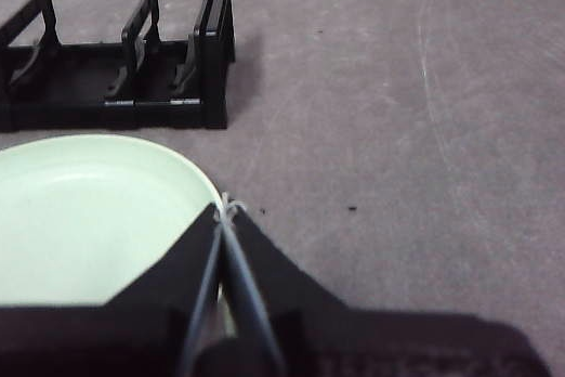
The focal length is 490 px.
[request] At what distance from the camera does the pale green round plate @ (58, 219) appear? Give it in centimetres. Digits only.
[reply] 28.5
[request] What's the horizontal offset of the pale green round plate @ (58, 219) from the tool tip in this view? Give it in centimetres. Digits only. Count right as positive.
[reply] -9.7
